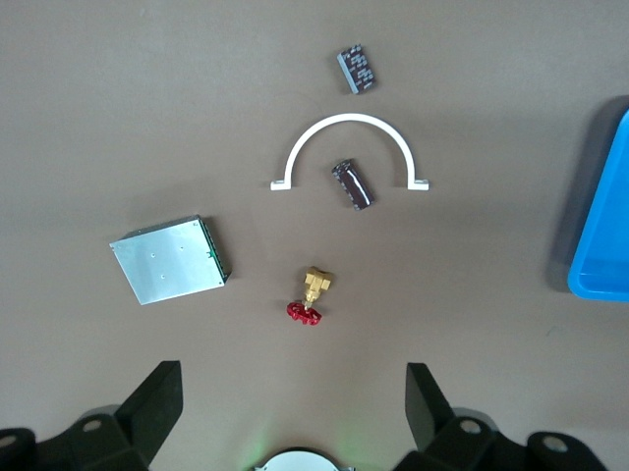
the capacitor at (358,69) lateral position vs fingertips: right: 6 cm
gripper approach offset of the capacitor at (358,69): 28 cm
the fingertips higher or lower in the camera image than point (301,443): higher
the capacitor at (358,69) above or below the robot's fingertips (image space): above
